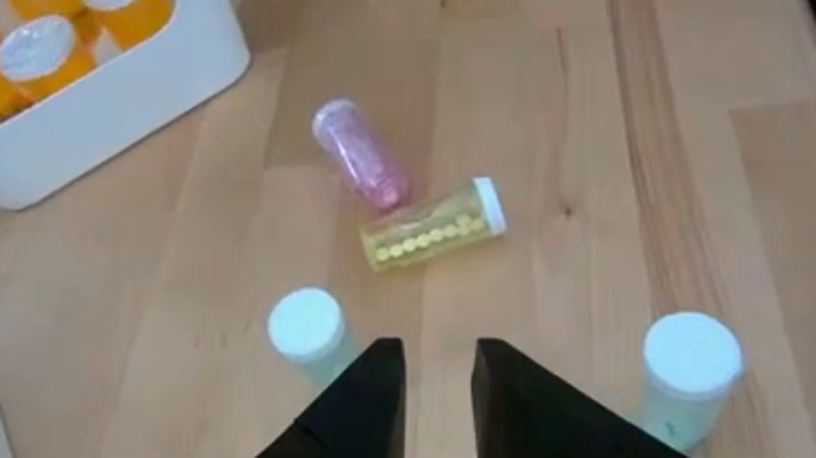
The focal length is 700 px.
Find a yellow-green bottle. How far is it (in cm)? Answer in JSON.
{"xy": [431, 234], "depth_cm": 31.1}
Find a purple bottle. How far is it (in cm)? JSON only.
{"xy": [356, 153], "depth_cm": 34.3}
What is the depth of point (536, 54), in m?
0.378
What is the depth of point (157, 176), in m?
0.399
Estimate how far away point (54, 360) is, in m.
0.342
